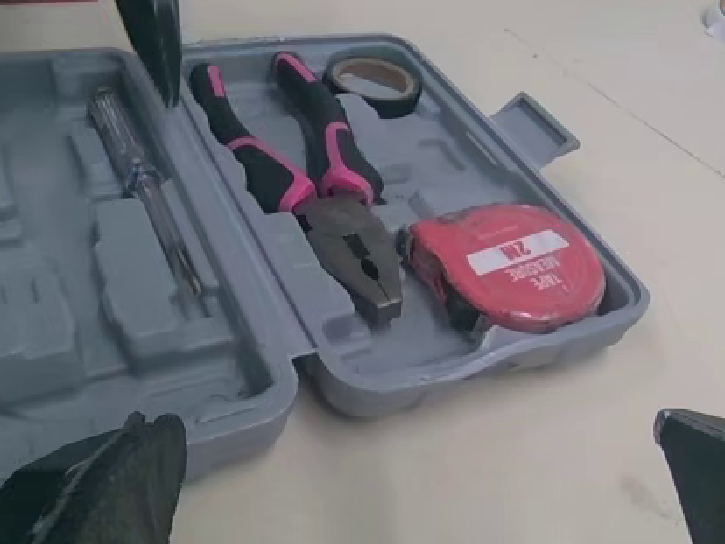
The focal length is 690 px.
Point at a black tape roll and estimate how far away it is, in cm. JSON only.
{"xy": [387, 84], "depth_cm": 32.7}
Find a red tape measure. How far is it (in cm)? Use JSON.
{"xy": [515, 268], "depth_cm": 23.5}
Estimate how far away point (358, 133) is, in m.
0.290
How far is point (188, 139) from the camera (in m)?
0.257
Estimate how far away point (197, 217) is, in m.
0.233
